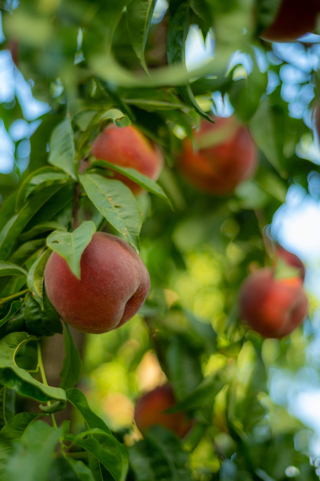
Please tell me the depth of the green leaf near <115, 204> as seen from the camera. roughly 40.8 cm
Estimate the distance from the camera to point <28, 247>. roughly 45.6 cm
distance camera the sunlit leaf near <135, 178> roughly 43.1 cm
Give me the depth of the green stem near <44, 378>. roughly 40.0 cm
how far away is the ripe peach near <98, 285> from the camera in this shot roughly 40.3 cm
Depth estimate for point <291, 26>, please. roughly 57.4 cm
At what distance from the camera does point <58, 45> appear? roughly 50.0 cm
